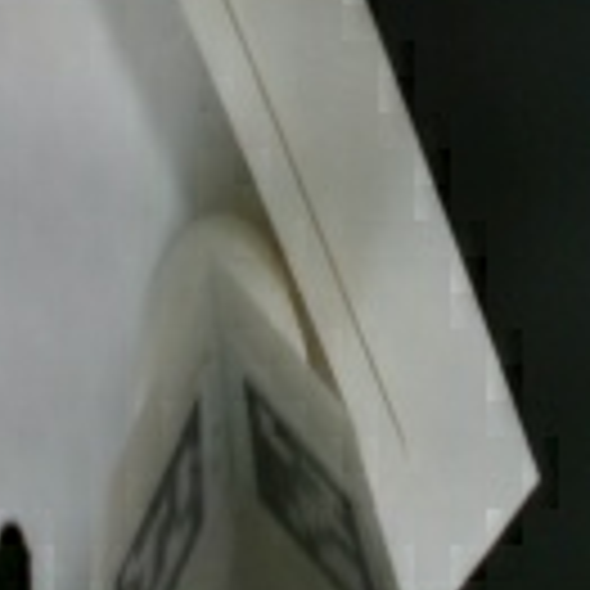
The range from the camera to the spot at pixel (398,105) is 5.1 in.
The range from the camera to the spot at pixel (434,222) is 5.3 in.
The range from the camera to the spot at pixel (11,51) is 5.6 in.
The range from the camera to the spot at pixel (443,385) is 5.5 in.
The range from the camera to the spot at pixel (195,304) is 4.7 in.
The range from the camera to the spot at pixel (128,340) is 6.1 in.
